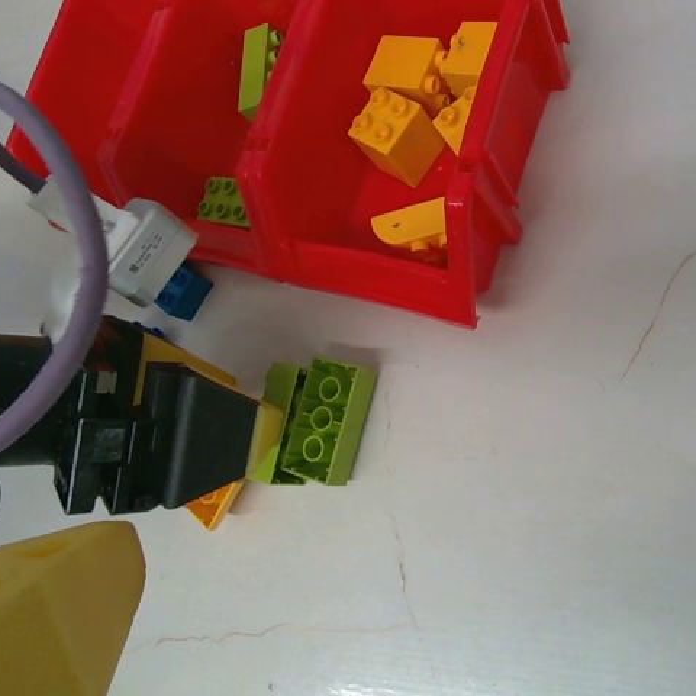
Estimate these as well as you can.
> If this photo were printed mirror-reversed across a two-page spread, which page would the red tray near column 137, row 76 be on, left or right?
right
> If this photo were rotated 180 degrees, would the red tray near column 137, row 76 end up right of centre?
yes
